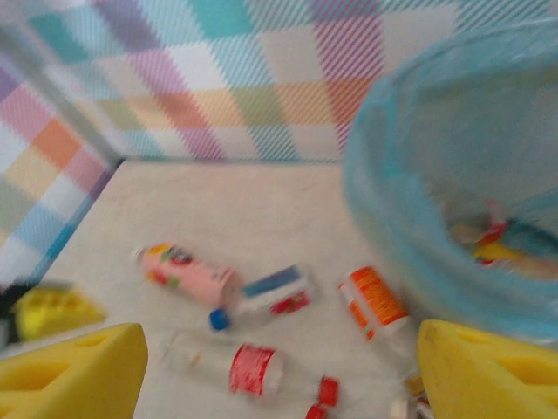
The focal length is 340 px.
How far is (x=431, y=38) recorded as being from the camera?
43.0 cm

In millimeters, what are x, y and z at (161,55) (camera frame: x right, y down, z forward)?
(-194, -266, 583)

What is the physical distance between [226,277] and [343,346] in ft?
0.620

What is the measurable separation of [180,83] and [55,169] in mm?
387

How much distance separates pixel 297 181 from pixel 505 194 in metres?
0.331

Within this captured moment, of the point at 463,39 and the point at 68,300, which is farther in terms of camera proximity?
the point at 463,39

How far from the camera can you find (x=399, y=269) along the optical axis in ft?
0.700

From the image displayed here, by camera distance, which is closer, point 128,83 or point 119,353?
point 119,353

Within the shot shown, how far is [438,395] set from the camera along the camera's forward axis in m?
0.083

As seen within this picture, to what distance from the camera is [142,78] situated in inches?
25.32

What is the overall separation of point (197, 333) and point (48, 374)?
0.486 metres

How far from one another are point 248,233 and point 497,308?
0.460 m

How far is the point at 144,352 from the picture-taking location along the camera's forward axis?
94 mm

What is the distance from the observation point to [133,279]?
2.060 feet

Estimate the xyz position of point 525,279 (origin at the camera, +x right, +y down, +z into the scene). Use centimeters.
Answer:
(12.9, 3.6, 17.5)

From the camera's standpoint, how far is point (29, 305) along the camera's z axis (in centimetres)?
24.1

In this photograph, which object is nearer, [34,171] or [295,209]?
[295,209]

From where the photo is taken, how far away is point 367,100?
286mm

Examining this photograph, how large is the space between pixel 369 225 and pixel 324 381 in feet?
0.819

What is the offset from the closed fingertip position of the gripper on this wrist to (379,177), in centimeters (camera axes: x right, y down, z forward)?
(7.2, -5.8, 14.6)

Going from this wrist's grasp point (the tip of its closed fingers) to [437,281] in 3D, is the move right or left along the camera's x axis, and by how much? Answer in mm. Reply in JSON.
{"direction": "right", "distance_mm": 92}

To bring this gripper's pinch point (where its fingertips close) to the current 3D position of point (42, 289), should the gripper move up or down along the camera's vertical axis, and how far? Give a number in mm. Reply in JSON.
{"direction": "down", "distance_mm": 24}

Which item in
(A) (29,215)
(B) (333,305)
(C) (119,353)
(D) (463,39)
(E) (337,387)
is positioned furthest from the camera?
(A) (29,215)

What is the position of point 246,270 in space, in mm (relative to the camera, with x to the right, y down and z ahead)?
(-47, 98, 566)

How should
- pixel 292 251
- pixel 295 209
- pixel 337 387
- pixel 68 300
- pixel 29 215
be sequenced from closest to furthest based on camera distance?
pixel 68 300 < pixel 337 387 < pixel 292 251 < pixel 295 209 < pixel 29 215

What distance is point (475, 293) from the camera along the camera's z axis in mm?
183

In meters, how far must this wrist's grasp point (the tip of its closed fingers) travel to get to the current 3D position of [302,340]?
0.407
